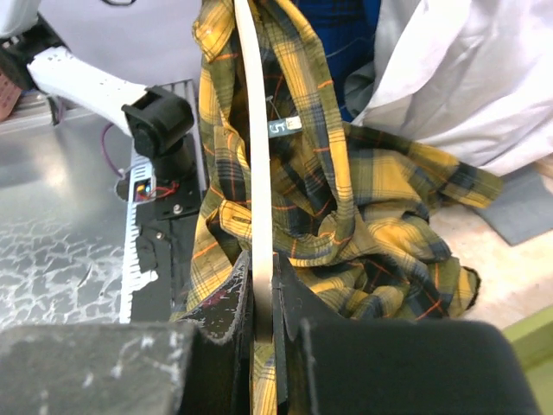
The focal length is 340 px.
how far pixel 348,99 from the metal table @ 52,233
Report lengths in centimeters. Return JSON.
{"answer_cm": 52.3}

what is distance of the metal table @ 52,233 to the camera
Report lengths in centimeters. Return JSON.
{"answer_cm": 52.0}

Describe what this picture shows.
A close-up wrist or gripper camera view shows dark gripper fingers in front of a crumpled yellow and black plaid garment, with a white and black robot arm on the left and pale cloth at the upper right.

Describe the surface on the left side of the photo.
It is a grey, shiny, metallic-looking surface with a patch of pale, web-like markings.

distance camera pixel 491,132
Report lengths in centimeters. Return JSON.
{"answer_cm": 38.2}

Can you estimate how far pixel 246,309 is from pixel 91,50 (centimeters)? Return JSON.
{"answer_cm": 77.8}

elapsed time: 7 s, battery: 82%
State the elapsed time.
The elapsed time is 7 s.

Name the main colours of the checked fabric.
The checked fabric is mainly yellow and black, with thin orange-red lines.

